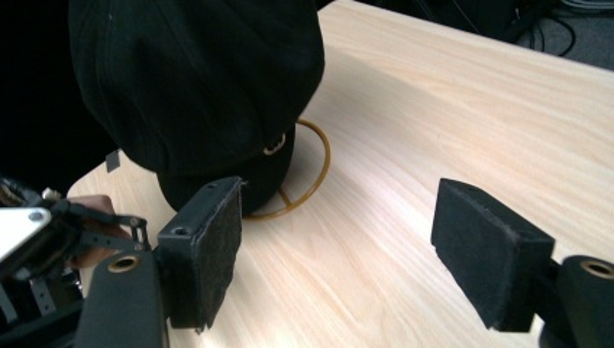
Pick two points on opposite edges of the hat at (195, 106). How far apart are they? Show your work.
Physical span ≈ 16.6 cm
Opposite edges: (87, 106), (304, 106)
Span in pixels = 304 - 87 = 217 px
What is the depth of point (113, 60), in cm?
20.4
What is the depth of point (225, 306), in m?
0.312
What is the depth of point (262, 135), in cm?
24.2
